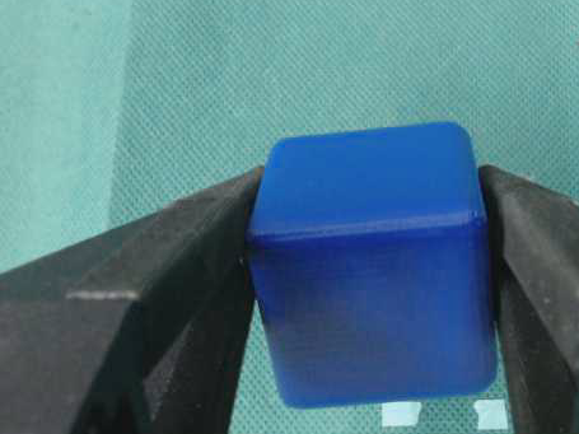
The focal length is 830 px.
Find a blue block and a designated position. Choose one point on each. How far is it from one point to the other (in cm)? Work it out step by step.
Blue block: pixel (372, 264), depth ≈ 13.3 cm
Designated position: pixel (400, 413), depth ≈ 19.5 cm
Gap in the image plane ≈ 4.3 cm
Depth gap = 19.5 − 13.3 = 6.2 cm
Distance = √(gap in the image plane² + depth gap²) = √(4.3² + 6.2²) = 7.5 cm
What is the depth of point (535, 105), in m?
0.213
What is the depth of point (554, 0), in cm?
21.9
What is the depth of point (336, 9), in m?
0.221
